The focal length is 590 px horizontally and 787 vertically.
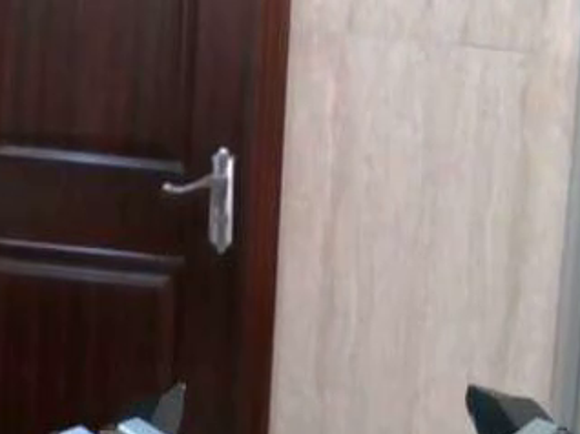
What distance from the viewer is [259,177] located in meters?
1.02

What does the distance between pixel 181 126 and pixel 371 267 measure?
410 mm

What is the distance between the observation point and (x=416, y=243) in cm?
103.6

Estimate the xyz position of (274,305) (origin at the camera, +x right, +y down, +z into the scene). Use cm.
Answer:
(-2.9, 11.3, 103.0)

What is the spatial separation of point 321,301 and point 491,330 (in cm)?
29.9

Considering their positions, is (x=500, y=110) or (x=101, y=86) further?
(x=101, y=86)

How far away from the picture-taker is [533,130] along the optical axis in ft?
3.35

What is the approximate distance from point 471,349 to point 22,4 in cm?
95.8

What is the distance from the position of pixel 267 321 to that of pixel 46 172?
1.601ft

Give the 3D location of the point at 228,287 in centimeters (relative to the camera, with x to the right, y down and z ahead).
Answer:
(-12.0, 10.0, 114.7)

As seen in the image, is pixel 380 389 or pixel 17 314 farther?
pixel 17 314

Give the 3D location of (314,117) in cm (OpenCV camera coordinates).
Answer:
(4.0, -13.0, 103.0)

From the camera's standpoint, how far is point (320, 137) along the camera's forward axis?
1.03 meters

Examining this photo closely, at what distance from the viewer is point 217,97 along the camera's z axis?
112.6cm

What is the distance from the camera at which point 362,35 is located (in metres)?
1.02

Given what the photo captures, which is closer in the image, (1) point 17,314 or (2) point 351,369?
(2) point 351,369

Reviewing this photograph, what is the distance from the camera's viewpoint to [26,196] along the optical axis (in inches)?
45.27

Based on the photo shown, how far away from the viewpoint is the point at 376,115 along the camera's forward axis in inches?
40.41

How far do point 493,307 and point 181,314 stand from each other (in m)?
0.58

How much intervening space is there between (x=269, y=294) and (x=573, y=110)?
575 millimetres

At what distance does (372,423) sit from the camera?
1.06 meters
